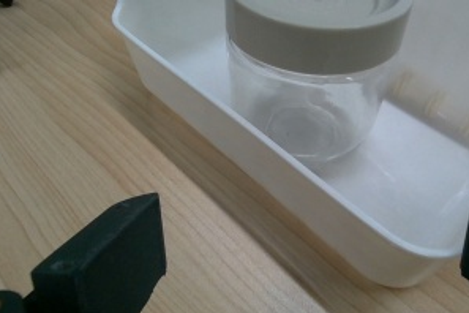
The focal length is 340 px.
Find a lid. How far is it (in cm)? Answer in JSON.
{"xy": [327, 37], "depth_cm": 12.0}
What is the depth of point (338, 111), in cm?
15.4
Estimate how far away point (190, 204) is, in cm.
18.0
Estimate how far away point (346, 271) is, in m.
0.162
